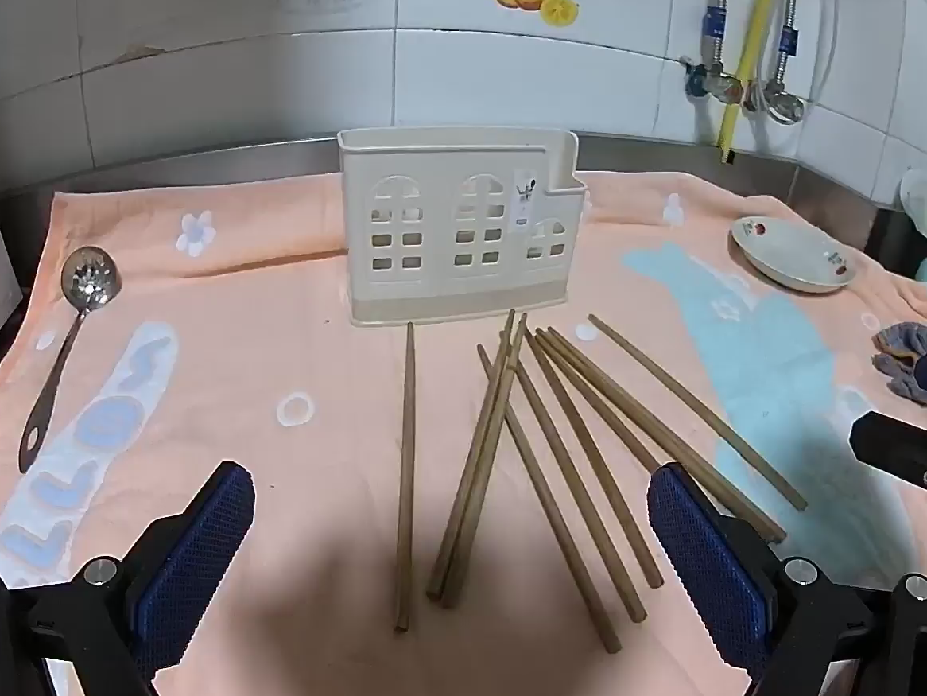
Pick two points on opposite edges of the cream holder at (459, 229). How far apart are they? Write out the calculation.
Actual size ≈ 15.6 cm
Opposite edges: (459, 126), (471, 317)
Size in pixels = sqrt((471 - 459)^2 + (317 - 126)^2) = 191 px
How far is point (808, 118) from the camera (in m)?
0.58
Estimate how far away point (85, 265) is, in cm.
37.5
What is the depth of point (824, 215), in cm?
58.8
